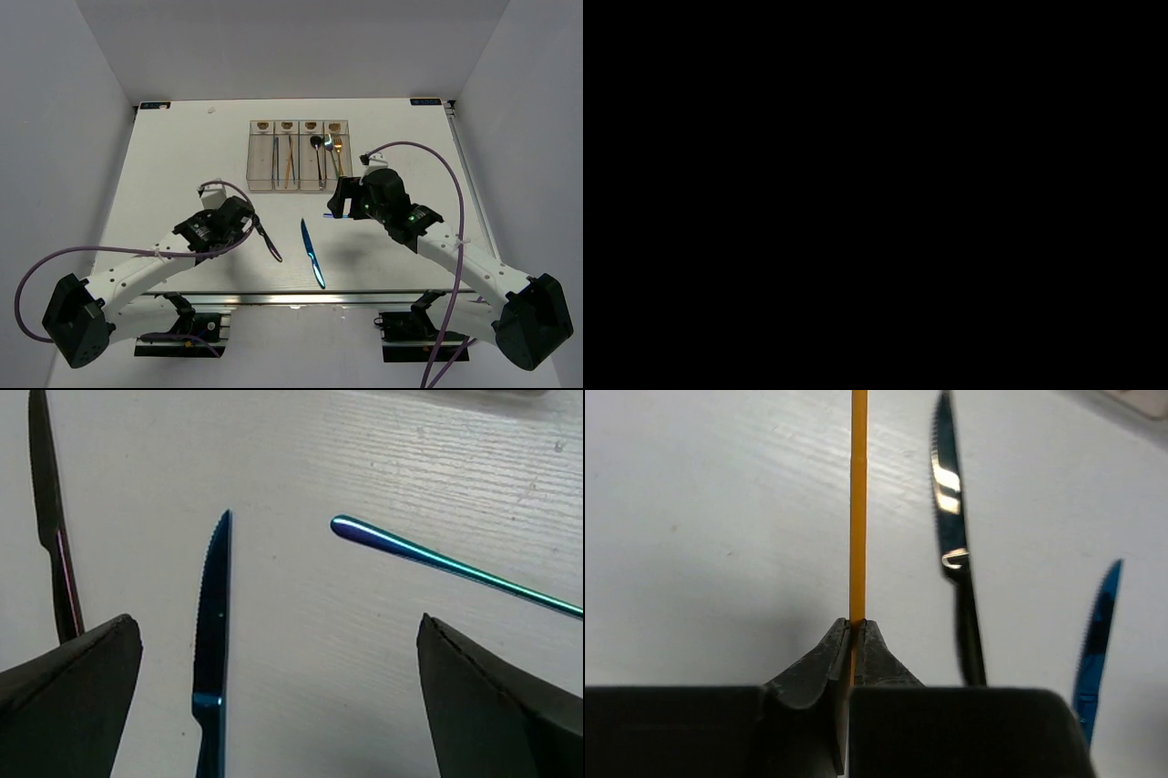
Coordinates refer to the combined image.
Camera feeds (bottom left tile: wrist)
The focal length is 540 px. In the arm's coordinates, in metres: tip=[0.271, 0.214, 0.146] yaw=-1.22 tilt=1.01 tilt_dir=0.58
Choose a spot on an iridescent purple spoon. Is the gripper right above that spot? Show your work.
Iridescent purple spoon: pixel (505, 583)
Where the gripper would land: (378, 622)
Offset right in the picture ≈ 0.061 m
Offset up in the picture ≈ 0.019 m
Picture right, in the arm's axes = (cos(yaw), sin(yaw)) = (cos(-1.22), sin(-1.22)) = (0.344, -0.939)
Picture up, in the arm's axes = (-sin(yaw), cos(yaw)) = (0.939, 0.344)
Move = offset right × picture right + offset up × picture up = 0.061 × (0.344, -0.939) + 0.019 × (0.939, 0.344) = (0.039, -0.051) m
New position = tip + move = (0.271, 0.214) + (0.039, -0.051) = (0.310, 0.163) m
Length of the move = √(0.039² + (-0.051)²) = 0.064 m
Lined up (within 0.02 m)? 0.064 ≥ 0.02, so no
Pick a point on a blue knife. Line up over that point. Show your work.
Blue knife: pixel (212, 685)
Where the gripper would land: (378, 622)
Offset right in the picture ≈ -0.094 m
Offset up in the picture ≈ -0.037 m
Picture right, in the arm's axes = (cos(yaw), sin(yaw)) = (cos(-1.22), sin(-1.22)) = (0.344, -0.939)
Picture up, in the arm's axes = (-sin(yaw), cos(yaw)) = (0.939, 0.344)
Move = offset right × picture right + offset up × picture up = -0.094 × (0.344, -0.939) + (-0.037) × (0.939, 0.344) = (-0.067, 0.076) m
New position = tip + move = (0.271, 0.214) + (-0.067, 0.076) = (0.204, 0.290) m
Length of the move = √((-0.067)² + 0.076²) = 0.101 m
Lined up before the move (within 0.02 m)? 0.101 ≥ 0.02, so no
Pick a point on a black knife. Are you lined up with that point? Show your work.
Black knife: pixel (48, 508)
Where the gripper would land: (378, 622)
Offset right in the picture ≈ -0.212 m
Offset up in the picture ≈ 0.071 m
Picture right, in the arm's axes = (cos(yaw), sin(yaw)) = (cos(-1.22), sin(-1.22)) = (0.344, -0.939)
Picture up, in the arm's axes = (-sin(yaw), cos(yaw)) = (0.939, 0.344)
Move = offset right × picture right + offset up × picture up = -0.212 × (0.344, -0.939) + 0.071 × (0.939, 0.344) = (-0.006, 0.223) m
New position = tip + move = (0.271, 0.214) + (-0.006, 0.223) = (0.265, 0.437) m
Length of the move = √((-0.006)² + 0.223²) = 0.223 m
Lined up (within 0.02 m)? 0.223 ≥ 0.02, so no
